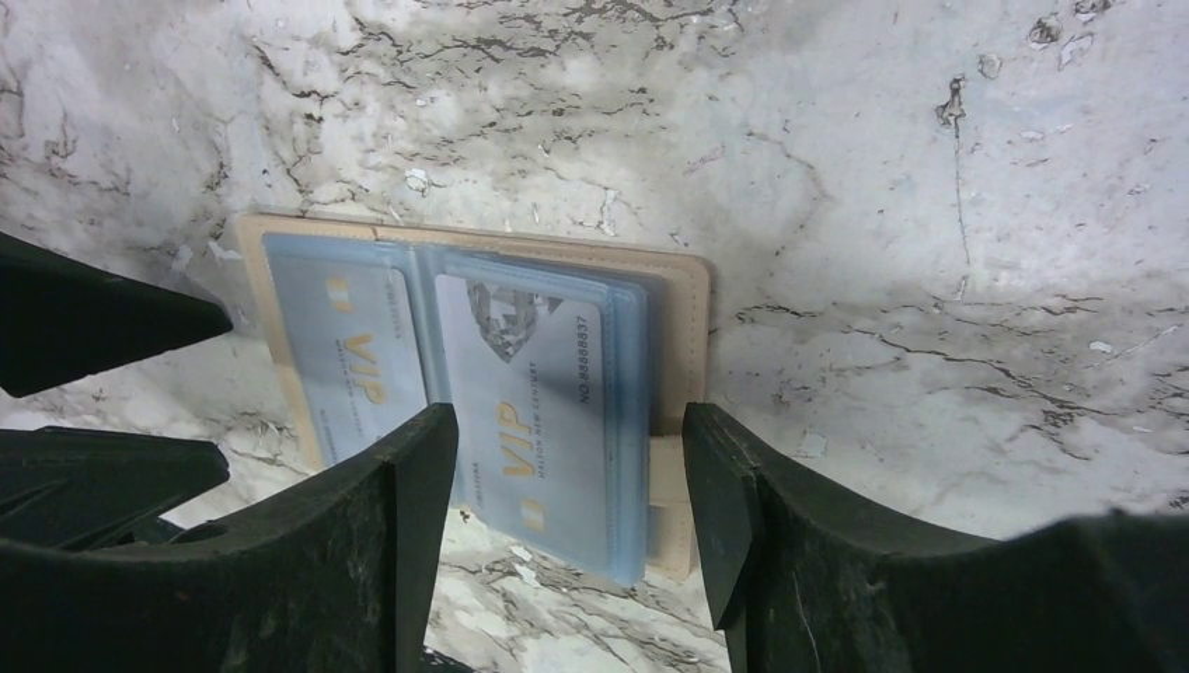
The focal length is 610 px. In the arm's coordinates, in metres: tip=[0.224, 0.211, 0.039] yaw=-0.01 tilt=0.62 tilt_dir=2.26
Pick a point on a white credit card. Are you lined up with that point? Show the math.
White credit card: at (522, 337)
Where the gripper would land if lowered straight down: (590, 394)
Error right in the image ≈ -0.020 m
Error up in the image ≈ 0.013 m
Image right, in the arm's axes = (cos(yaw), sin(yaw)) = (cos(-0.01), sin(-0.01)) = (1.000, -0.010)
Image up, in the arm's axes = (-sin(yaw), cos(yaw)) = (0.010, 1.000)
Move = error right × image right + error up × image up = -0.020 × (1.000, -0.010) + 0.013 × (0.010, 1.000) = (-0.020, 0.013) m
Target = tip + move = (0.224, 0.211) + (-0.020, 0.013) = (0.204, 0.224) m
Length of the move = √((-0.020)² + 0.013²) = 0.024 m
Lined up (within 0.02 m)? 0.024 ≥ 0.02, so no
